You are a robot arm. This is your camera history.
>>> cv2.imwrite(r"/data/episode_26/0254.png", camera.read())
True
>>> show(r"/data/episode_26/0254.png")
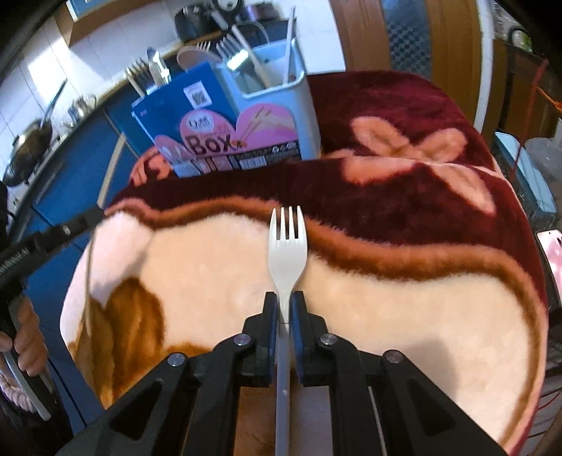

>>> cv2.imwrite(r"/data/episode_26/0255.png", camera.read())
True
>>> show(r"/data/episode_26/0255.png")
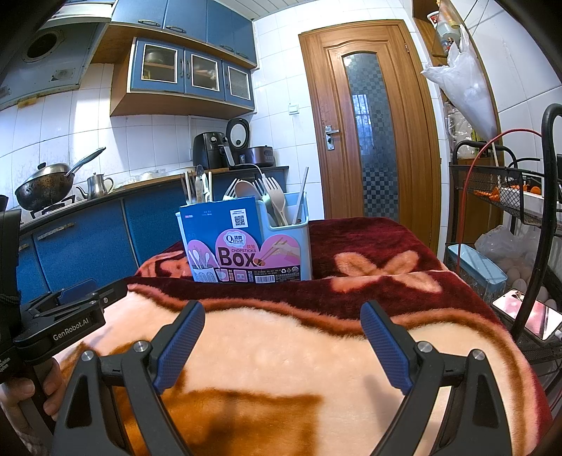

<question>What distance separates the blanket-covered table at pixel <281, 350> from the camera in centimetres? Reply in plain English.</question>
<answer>The picture puts the blanket-covered table at pixel <281, 350> at a depth of 16.7cm.</answer>
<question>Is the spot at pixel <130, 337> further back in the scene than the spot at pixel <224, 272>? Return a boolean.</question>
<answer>false</answer>
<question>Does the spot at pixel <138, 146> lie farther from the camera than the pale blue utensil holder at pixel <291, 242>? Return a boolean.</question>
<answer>true</answer>
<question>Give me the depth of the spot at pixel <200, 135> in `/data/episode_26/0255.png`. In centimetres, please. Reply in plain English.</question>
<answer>The depth of the spot at pixel <200, 135> in `/data/episode_26/0255.png` is 118.7cm.</answer>
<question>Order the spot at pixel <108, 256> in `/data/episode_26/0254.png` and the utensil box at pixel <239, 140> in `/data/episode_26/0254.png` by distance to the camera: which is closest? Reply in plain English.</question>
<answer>Of the spot at pixel <108, 256> in `/data/episode_26/0254.png` and the utensil box at pixel <239, 140> in `/data/episode_26/0254.png`, the camera is closer to the utensil box at pixel <239, 140> in `/data/episode_26/0254.png`.</answer>
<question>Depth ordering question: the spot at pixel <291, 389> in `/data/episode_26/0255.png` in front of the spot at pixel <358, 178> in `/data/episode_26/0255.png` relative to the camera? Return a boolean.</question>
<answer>true</answer>
